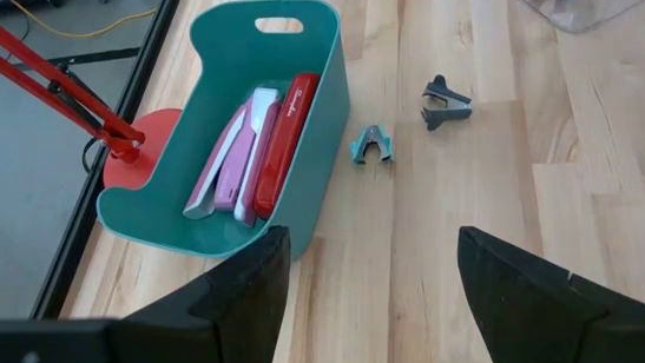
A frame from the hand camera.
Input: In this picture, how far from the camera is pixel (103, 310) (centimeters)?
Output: 44.2 cm
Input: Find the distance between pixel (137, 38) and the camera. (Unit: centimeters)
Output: 220.0 cm
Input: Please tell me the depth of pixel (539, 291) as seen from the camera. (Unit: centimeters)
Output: 6.7 cm
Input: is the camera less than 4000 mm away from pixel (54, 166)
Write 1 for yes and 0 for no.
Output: 1
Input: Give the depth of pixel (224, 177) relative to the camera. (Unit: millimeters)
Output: 432 mm
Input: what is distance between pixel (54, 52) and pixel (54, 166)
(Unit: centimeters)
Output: 89.4 cm
